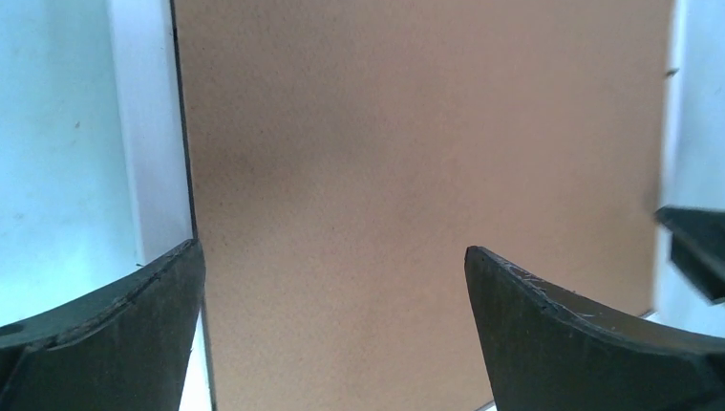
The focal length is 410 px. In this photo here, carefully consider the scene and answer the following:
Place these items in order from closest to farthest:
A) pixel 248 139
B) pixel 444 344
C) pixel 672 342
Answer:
pixel 672 342 → pixel 248 139 → pixel 444 344

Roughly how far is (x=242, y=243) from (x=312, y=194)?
0.131 feet

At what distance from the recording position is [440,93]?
0.233 metres

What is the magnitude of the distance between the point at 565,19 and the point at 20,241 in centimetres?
33.7

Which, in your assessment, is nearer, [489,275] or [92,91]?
[489,275]

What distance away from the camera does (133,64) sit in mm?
145

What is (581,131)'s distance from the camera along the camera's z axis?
1.038 ft

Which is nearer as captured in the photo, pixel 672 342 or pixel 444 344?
pixel 672 342

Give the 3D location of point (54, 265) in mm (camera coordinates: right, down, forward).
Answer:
(-112, 22, 144)

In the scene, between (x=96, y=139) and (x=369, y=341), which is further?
(x=369, y=341)

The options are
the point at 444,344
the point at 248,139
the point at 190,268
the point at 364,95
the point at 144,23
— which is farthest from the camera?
the point at 444,344

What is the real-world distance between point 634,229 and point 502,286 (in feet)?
1.100

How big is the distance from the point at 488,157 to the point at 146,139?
194 millimetres

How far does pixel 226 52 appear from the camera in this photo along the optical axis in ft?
0.542

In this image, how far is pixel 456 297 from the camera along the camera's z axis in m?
0.263

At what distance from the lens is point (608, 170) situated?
0.343 metres

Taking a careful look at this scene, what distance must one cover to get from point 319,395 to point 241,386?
4.6 cm

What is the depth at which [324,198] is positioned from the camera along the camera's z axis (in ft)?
0.654

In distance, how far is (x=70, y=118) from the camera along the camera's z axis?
143 mm

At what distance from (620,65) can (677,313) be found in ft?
0.945

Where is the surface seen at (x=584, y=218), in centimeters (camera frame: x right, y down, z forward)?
(17.5, 1.0, 32.8)

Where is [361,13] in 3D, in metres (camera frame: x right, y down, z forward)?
(-0.001, -0.093, 0.200)

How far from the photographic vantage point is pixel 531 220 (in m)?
0.291
